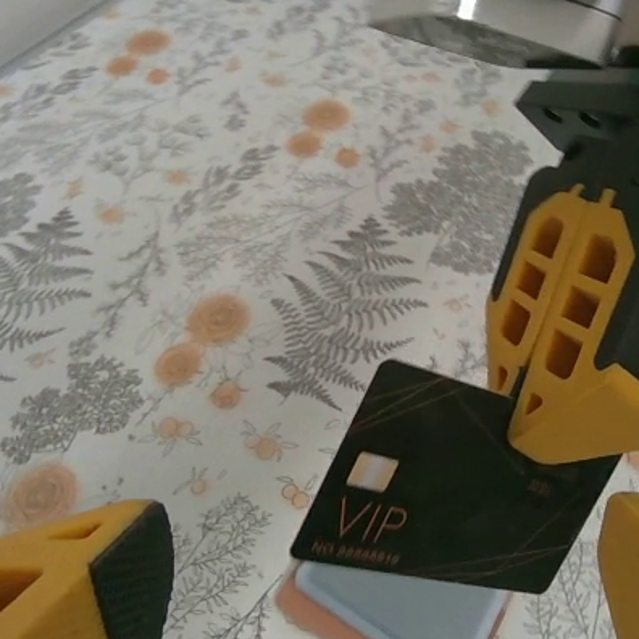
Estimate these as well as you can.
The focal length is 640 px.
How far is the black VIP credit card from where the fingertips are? 0.070 m
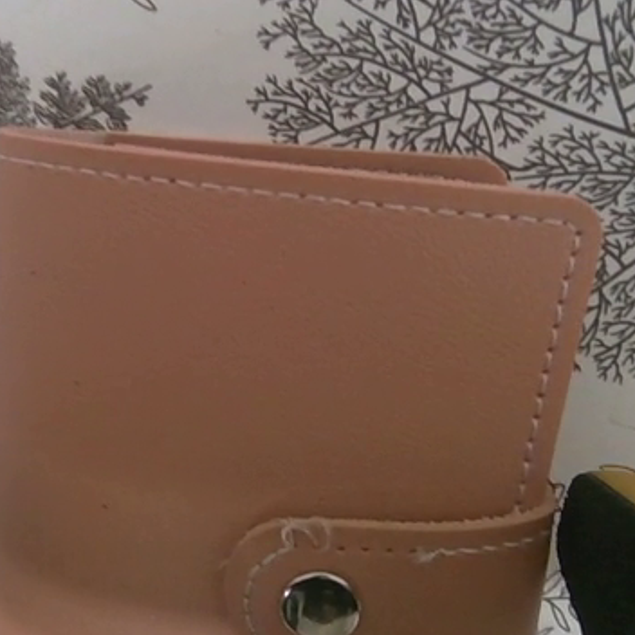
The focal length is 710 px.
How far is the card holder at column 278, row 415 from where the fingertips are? 0.021 m
